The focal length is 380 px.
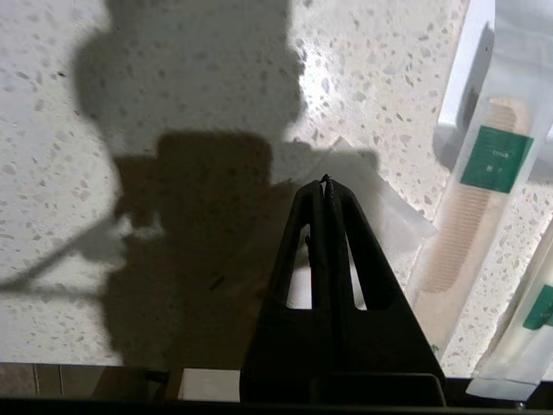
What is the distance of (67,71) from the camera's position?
0.154 metres

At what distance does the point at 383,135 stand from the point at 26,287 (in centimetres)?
18.5

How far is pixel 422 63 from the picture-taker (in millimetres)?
159

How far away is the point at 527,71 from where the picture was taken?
16.4 cm

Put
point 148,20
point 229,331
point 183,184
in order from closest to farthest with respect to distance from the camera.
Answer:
point 148,20 → point 183,184 → point 229,331

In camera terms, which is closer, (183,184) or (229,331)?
(183,184)

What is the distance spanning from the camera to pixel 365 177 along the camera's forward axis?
0.176 m

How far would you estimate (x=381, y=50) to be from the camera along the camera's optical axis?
15.7 centimetres

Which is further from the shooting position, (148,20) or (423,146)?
(423,146)

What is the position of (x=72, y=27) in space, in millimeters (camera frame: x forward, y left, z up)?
(149, 79, 70)

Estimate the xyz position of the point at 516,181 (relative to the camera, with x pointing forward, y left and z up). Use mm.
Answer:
(179, -118, 13)

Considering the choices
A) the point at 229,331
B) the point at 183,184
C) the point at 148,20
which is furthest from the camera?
the point at 229,331

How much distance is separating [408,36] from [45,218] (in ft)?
0.584

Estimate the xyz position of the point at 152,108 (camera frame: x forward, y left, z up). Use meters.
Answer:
(0.160, 0.052, 0.042)

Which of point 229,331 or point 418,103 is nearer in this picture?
point 418,103

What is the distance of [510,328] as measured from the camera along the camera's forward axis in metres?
0.206

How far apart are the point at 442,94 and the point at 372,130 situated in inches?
1.34

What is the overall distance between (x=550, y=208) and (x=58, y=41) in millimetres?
240

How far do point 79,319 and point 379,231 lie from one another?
0.158 meters

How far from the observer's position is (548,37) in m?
0.160

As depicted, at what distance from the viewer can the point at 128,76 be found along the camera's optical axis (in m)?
0.155

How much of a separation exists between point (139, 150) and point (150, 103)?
0.021 m

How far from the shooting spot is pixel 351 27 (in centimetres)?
15.2
